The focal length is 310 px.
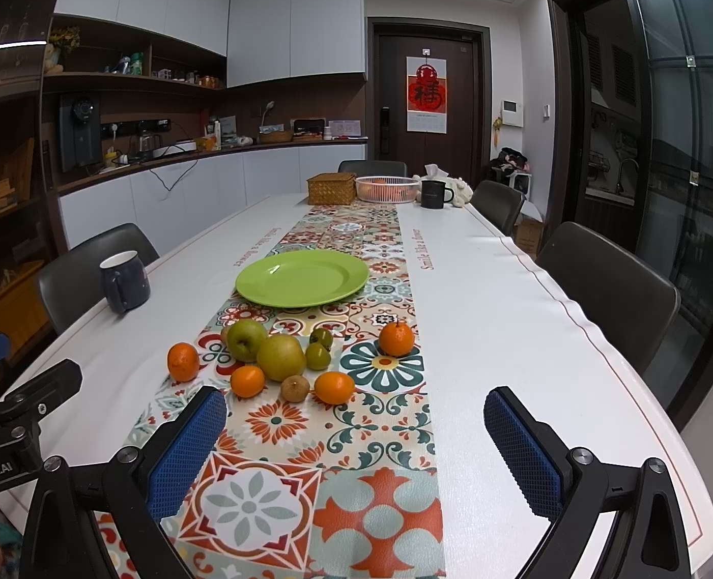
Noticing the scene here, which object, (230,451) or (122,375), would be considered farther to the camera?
(122,375)

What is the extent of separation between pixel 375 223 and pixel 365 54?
162.2 centimetres

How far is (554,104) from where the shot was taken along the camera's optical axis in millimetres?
1467

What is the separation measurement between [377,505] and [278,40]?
8.033 ft

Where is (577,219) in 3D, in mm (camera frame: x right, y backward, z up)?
(1455, -1662, 468)

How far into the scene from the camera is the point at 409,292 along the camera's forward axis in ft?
1.60

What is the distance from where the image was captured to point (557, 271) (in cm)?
53.4

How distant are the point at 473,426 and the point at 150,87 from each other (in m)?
2.15

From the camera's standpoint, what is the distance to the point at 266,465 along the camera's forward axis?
21.8 centimetres

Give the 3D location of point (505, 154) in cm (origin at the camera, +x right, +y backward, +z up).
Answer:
(113.0, -204.5, 102.9)

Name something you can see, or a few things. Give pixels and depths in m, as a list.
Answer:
- pear (281,358): 0.288 m
- green plate (303,278): 0.528 m
- brown kiwi-like fruit (296,388): 0.274 m
- green apple (247,340): 0.318 m
- mandarin (395,339): 0.335 m
- patterned runner (381,504): 0.189 m

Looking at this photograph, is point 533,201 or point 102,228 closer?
point 102,228

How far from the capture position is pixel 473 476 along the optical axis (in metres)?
0.20

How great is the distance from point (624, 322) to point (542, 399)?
0.24 m

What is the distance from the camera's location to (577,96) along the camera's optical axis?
1325 millimetres

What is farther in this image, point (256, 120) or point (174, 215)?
point (256, 120)

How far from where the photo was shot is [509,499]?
0.591 ft

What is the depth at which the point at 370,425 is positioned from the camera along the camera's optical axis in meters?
0.26
